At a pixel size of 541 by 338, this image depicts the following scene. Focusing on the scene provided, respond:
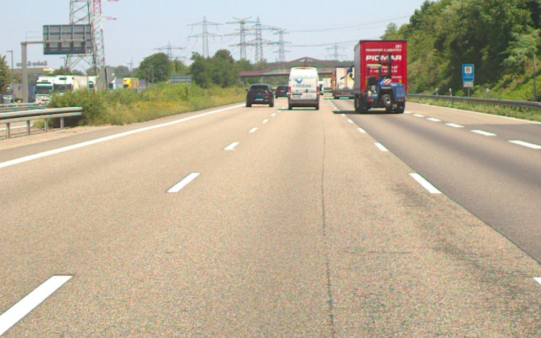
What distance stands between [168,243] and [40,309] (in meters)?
5.62

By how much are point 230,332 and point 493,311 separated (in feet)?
6.70

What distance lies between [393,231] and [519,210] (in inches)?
159

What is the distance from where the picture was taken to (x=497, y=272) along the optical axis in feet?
51.8

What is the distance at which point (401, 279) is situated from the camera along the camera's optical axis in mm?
15345

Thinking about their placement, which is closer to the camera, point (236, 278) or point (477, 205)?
point (236, 278)

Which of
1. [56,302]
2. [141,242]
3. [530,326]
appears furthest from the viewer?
[141,242]

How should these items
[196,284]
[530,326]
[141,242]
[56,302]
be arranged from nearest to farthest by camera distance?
[530,326] < [56,302] < [196,284] < [141,242]

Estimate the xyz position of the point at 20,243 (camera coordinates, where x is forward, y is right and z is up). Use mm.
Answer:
(18829, -2481, -727)

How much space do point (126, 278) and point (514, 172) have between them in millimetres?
19417

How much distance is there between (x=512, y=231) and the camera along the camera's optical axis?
66.0ft

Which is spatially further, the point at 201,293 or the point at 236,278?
the point at 236,278

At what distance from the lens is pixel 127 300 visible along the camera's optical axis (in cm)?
1371

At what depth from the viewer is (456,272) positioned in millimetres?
15792

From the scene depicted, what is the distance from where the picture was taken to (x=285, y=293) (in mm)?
14455

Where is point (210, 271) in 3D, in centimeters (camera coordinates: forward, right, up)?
(1589, -50, -85)

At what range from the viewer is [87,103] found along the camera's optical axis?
71.0 metres

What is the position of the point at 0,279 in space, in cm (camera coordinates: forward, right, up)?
(1519, -216, -87)

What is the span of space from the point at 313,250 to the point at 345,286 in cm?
329

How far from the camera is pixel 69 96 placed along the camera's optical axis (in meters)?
71.3

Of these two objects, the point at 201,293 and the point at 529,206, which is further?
the point at 529,206

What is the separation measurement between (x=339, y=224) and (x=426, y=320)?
28.0 feet

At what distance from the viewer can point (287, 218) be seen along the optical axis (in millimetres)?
22042
